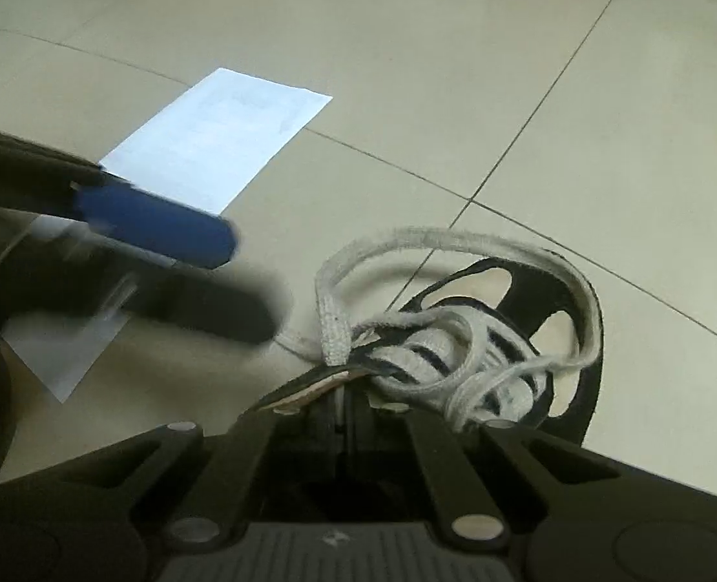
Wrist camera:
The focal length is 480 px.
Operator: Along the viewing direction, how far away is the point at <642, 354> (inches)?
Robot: around 8.9 in
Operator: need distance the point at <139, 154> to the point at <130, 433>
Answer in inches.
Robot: around 8.8 in
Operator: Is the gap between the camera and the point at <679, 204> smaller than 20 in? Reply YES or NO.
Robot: YES
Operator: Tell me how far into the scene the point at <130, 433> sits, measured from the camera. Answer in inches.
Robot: around 8.7 in
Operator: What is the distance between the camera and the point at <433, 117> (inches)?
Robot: around 13.2 in
